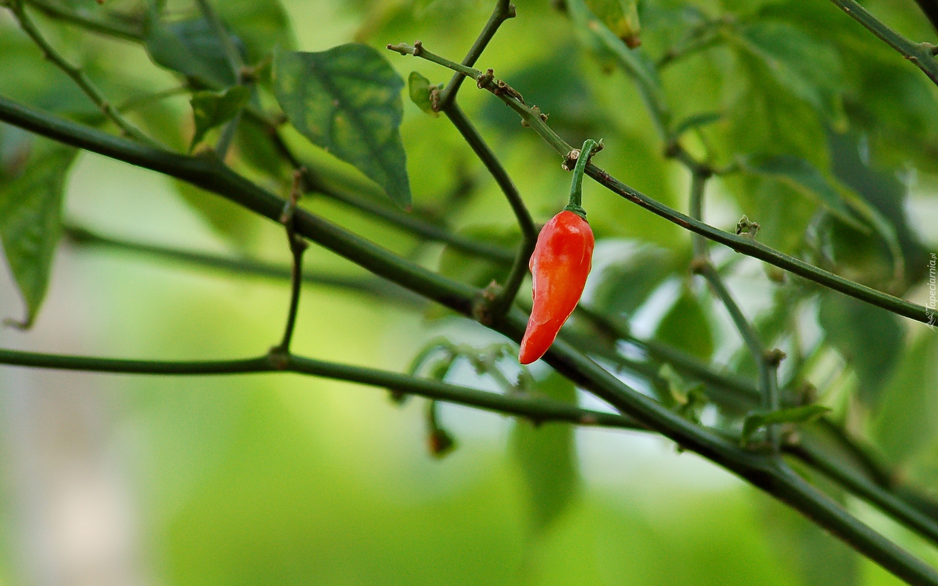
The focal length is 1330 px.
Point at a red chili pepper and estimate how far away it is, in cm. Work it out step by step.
Location: (559, 266)
Edge pixels: (531, 362), (591, 140)
Apparent size = sqrt((591 - 531)**2 + (362 - 140)**2) = 230 px
True size ~ 4.2 cm
Distance = focal length * true size / apparent size = 1330 * 4.2 / 230 = 24.3 cm
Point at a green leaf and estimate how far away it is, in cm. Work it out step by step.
Location: (349, 111)
Edge pixels: (300, 52), (409, 204)
Apparent size = sqrt((409 - 300)**2 + (204 - 52)**2) = 187 px
True size ~ 4.1 cm
Distance = focal length * true size / apparent size = 1330 * 4.1 / 187 = 29.2 cm
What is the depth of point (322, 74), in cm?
29.8
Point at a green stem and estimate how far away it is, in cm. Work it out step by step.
Location: (685, 219)
Edge pixels: (388, 47), (925, 321)
Apparent size = sqrt((925 - 388)**2 + (321 - 47)**2) = 603 px
True size ~ 10.5 cm
Distance = focal length * true size / apparent size = 1330 * 10.5 / 603 = 23.2 cm
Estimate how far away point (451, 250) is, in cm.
40.7
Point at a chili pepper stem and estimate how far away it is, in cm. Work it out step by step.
Location: (580, 179)
Edge pixels: (574, 213), (587, 139)
Apparent size = sqrt((587 - 574)**2 + (213 - 139)**2) = 75 px
True size ~ 1.4 cm
Distance = focal length * true size / apparent size = 1330 * 1.4 / 75 = 24.8 cm
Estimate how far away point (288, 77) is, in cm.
29.4
